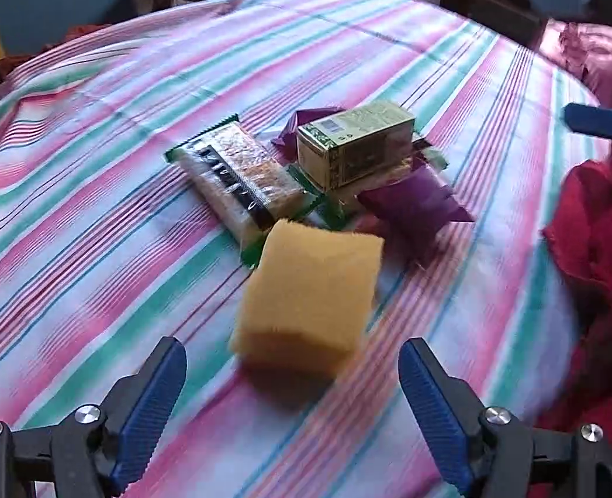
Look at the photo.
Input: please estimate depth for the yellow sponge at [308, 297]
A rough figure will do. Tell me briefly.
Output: Its depth is about 16 centimetres.
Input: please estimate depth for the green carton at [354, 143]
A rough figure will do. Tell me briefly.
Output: Its depth is about 20 centimetres.
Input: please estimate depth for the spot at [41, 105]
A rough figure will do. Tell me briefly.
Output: Its depth is about 28 centimetres.
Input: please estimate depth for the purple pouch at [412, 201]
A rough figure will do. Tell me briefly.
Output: Its depth is about 20 centimetres.
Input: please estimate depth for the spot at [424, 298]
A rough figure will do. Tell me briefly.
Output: Its depth is about 20 centimetres.
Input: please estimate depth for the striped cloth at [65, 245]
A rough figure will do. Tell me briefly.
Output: Its depth is about 20 centimetres.
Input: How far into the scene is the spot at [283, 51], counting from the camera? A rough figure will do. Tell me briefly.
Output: Somewhere near 37 centimetres.
